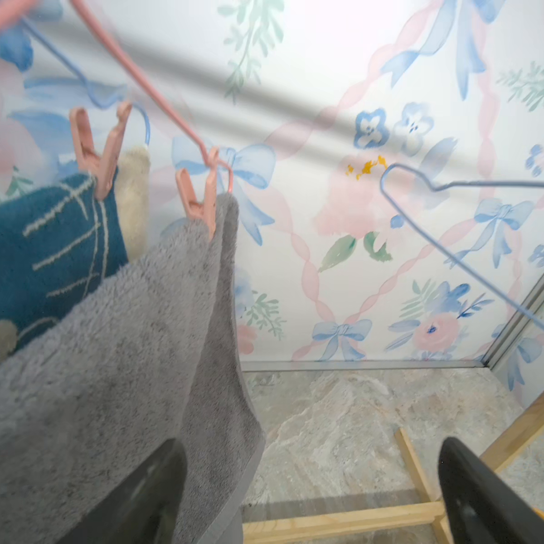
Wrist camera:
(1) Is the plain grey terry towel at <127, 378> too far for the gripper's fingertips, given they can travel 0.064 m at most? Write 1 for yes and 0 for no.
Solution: 1
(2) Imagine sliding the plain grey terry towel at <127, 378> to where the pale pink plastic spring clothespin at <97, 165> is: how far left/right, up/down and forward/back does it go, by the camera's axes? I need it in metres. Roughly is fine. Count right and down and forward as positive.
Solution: -0.05, -0.13, 0.05
